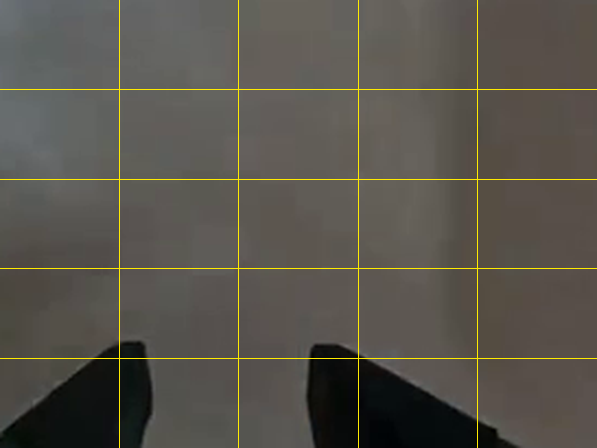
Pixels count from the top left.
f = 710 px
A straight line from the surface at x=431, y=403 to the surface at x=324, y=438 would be 1.9 centimetres long.
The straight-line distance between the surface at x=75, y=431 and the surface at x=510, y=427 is 11.3 centimetres.
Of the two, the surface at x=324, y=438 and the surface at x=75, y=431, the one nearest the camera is the surface at x=75, y=431.
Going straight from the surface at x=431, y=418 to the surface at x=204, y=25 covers 7.6 centimetres.
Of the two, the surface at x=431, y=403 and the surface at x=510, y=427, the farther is the surface at x=510, y=427.
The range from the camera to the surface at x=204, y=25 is 12.2 centimetres.
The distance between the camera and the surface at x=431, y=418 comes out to 8.1 centimetres.
